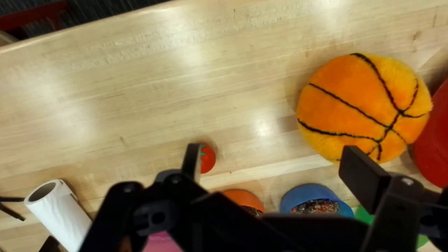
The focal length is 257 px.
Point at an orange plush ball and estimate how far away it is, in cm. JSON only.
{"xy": [364, 108], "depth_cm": 25.7}
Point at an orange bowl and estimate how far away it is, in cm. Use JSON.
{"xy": [243, 197], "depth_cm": 42.0}
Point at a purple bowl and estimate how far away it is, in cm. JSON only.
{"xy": [162, 242], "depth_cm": 47.8}
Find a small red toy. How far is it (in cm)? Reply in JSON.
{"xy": [208, 159], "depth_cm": 36.7}
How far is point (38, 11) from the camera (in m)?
1.055
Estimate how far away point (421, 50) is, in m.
0.335
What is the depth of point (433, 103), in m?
0.347
